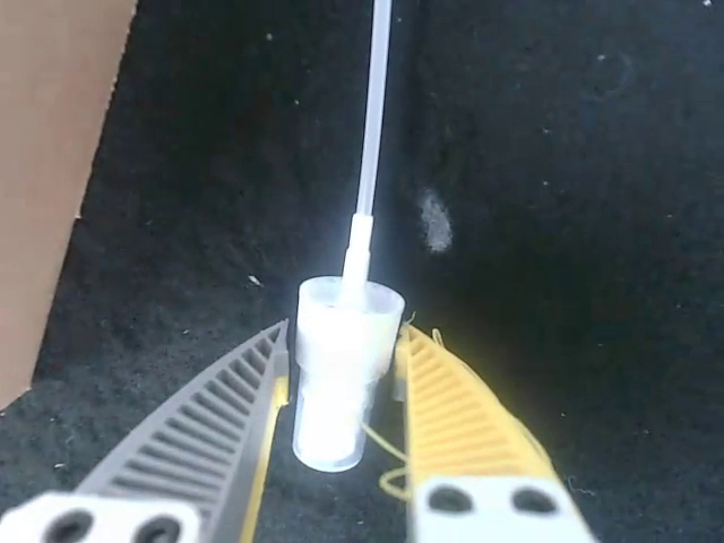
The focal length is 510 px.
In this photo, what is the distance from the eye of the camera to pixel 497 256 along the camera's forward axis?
4.89 inches

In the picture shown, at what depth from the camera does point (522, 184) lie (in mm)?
120

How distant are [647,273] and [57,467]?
0.549ft

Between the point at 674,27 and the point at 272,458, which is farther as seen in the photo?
the point at 272,458

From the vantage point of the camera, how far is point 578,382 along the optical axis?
0.128m

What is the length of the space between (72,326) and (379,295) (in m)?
0.087

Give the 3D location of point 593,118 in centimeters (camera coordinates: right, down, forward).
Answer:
(5.5, -3.3, 11.5)

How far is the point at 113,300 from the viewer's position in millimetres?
138

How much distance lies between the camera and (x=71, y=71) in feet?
0.355

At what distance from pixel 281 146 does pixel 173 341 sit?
0.059 meters

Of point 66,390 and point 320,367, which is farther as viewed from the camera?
point 66,390

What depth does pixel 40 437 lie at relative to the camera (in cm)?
14.8

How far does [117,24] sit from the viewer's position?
118 mm

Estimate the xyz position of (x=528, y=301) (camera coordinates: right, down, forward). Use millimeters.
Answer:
(44, 9, 126)

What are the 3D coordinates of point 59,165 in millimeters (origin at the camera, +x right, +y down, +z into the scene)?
(-66, -22, 117)

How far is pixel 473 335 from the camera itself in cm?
12.9

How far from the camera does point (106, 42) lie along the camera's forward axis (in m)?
0.117

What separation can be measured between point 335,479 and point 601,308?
83 millimetres

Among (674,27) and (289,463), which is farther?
(289,463)

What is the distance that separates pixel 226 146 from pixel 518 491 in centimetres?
9.8

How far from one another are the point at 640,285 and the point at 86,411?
14.9 cm
